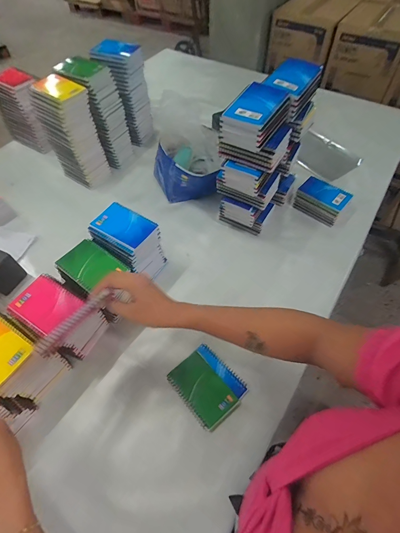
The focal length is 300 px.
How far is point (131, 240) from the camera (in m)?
0.660
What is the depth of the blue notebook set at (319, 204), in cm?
85.3
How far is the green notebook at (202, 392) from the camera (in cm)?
60.3
